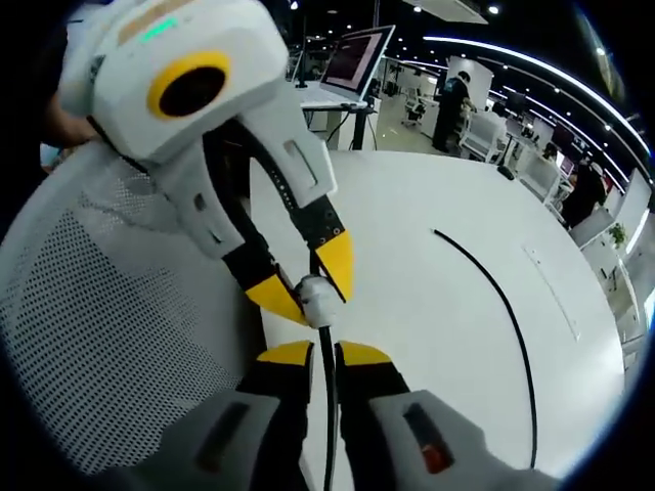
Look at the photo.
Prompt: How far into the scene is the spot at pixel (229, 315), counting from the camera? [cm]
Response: 22.3 centimetres

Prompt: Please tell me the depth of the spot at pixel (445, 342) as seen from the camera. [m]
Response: 0.220 metres

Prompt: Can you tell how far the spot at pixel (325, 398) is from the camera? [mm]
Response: 174 millimetres

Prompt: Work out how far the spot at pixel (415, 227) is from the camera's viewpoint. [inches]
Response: 14.2 inches

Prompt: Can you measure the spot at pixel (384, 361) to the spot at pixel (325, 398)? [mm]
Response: 134 millimetres

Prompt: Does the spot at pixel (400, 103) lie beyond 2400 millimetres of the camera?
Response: yes

